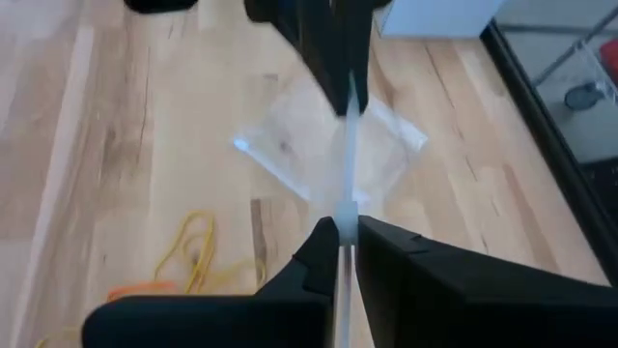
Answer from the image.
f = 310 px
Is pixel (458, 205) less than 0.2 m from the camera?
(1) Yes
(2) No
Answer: (2)
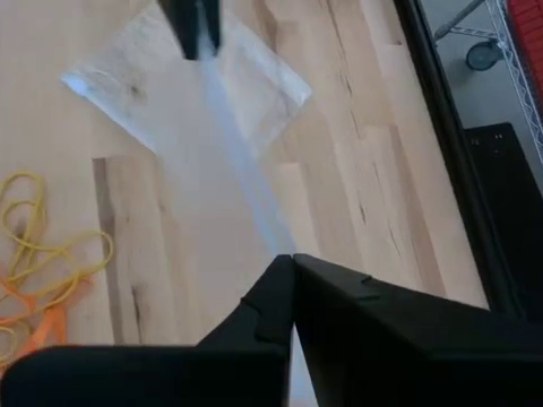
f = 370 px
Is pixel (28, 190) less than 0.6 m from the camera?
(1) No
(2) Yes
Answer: (2)
